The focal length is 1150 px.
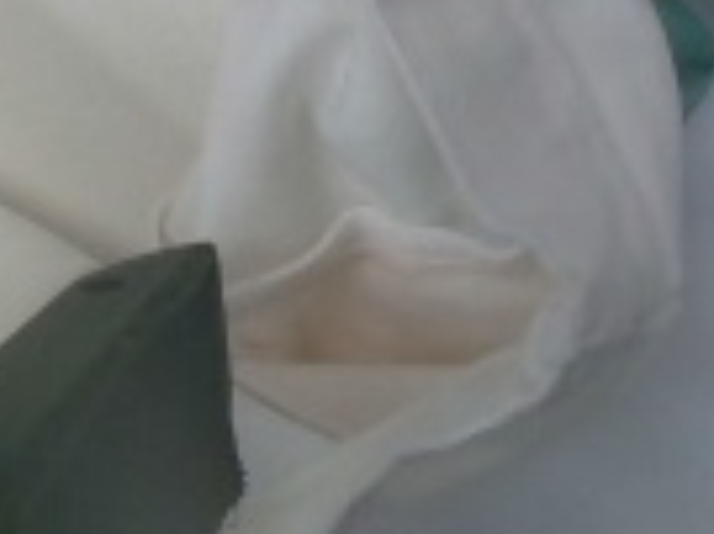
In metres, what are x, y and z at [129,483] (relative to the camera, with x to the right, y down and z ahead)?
(-0.015, 0.015, 0.084)

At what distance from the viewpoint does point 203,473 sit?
9.7 centimetres

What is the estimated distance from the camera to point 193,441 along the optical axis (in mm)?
95

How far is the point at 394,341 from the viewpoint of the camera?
21.1 centimetres

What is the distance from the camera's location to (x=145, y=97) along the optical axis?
0.241 meters

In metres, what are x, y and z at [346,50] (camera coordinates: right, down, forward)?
(-0.001, -0.033, 0.175)

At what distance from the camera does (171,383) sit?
0.090 meters

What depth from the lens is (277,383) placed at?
0.672 feet

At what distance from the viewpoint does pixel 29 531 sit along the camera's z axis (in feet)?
0.231

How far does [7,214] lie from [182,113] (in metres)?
0.041

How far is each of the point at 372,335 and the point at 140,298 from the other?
0.123 m

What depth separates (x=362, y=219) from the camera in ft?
0.657

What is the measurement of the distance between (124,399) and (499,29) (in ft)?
0.251

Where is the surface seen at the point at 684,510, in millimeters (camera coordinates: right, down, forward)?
(69, 51, 235)

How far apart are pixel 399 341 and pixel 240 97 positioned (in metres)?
0.054

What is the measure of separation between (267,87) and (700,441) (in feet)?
0.381

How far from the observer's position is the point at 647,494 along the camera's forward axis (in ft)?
0.776
